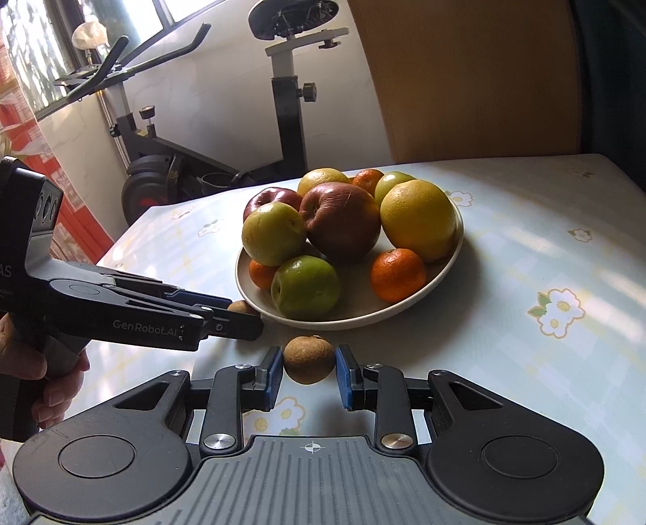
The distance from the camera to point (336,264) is 26 cm.
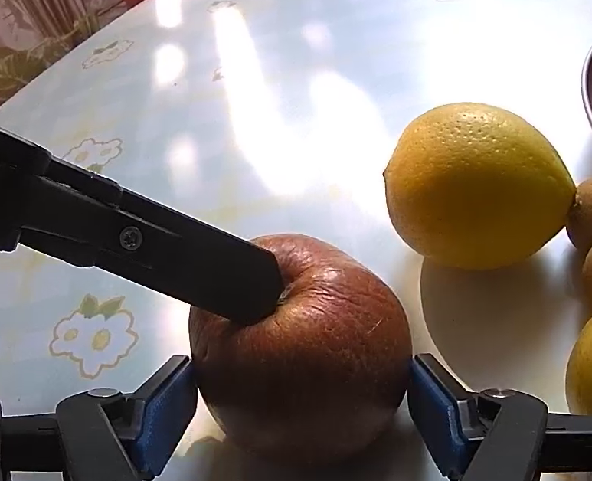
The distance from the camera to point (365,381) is 12 cm.
